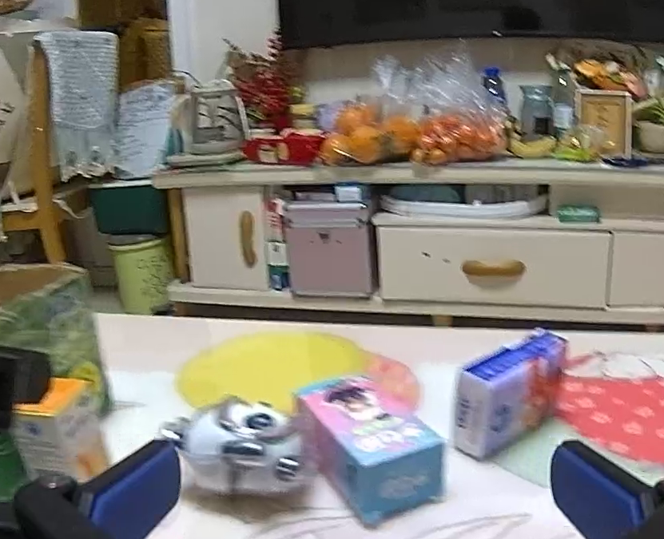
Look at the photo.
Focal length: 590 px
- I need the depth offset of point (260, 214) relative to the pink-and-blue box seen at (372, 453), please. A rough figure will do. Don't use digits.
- one thousand one hundred forty-nine millimetres
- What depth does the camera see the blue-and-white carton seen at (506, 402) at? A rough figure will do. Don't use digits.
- two hundred seventy-eight millimetres
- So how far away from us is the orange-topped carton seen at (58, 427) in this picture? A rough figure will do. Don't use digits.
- two hundred fifty millimetres
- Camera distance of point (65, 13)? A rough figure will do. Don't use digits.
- one thousand seven hundred eleven millimetres
